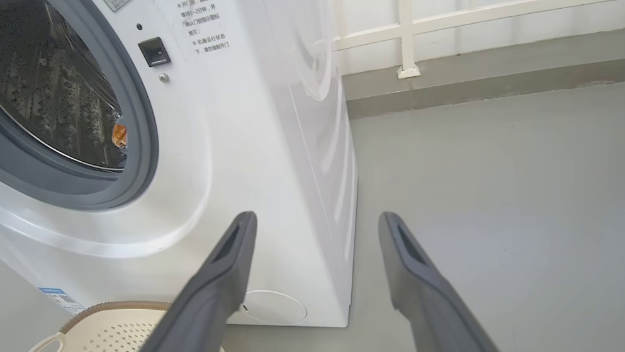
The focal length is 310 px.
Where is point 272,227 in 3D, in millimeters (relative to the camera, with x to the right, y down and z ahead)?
(-44, 58, 350)

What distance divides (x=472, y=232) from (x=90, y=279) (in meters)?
0.674

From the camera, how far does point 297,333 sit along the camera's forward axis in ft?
1.677

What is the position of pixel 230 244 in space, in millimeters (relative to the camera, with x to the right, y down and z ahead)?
(-24, 20, 90)

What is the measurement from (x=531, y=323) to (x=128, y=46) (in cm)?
59.7

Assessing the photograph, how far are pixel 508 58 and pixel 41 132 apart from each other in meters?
1.200

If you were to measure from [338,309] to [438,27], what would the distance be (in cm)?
87.4

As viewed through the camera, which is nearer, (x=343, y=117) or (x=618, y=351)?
(x=618, y=351)

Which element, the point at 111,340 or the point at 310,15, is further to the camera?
the point at 111,340

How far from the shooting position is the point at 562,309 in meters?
0.438

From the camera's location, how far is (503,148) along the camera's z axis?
2.428 feet

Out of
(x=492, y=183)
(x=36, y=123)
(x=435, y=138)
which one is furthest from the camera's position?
(x=435, y=138)

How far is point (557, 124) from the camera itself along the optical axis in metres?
0.759

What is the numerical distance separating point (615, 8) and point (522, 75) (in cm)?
41.5

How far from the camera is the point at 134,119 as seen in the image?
0.300 m

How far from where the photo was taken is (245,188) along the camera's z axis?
1.044ft

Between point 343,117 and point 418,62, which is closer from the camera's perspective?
point 343,117

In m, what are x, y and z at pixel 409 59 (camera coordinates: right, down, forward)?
(0.312, -0.374, 0.983)

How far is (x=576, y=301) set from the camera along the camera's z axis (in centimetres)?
44.1

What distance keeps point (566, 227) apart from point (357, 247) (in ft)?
1.214

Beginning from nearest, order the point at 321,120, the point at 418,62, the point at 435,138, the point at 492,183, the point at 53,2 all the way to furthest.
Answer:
the point at 53,2 < the point at 321,120 < the point at 492,183 < the point at 435,138 < the point at 418,62

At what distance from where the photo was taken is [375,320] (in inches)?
19.54

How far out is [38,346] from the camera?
418 millimetres
